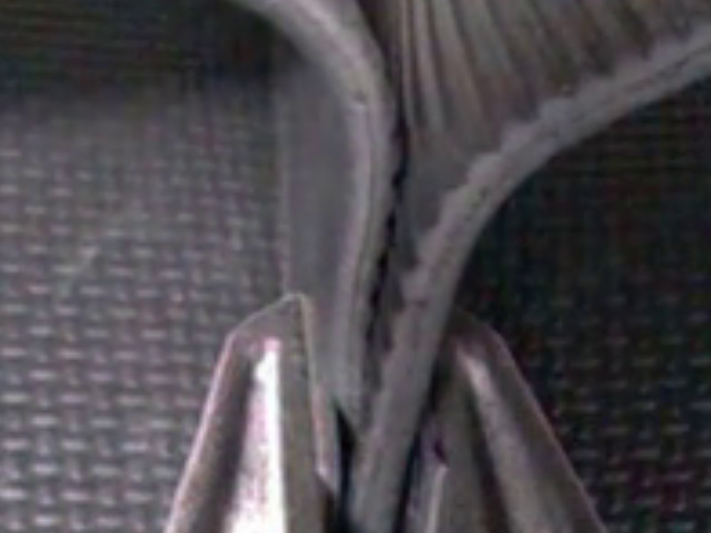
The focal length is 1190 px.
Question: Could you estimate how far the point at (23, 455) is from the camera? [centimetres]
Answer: 16.6 cm

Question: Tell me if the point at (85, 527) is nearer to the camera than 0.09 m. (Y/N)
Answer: N

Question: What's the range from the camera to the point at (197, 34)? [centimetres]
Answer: 21.3 cm

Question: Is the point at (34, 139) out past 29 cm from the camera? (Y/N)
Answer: N

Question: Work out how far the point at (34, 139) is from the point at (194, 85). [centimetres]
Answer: 2.9 cm

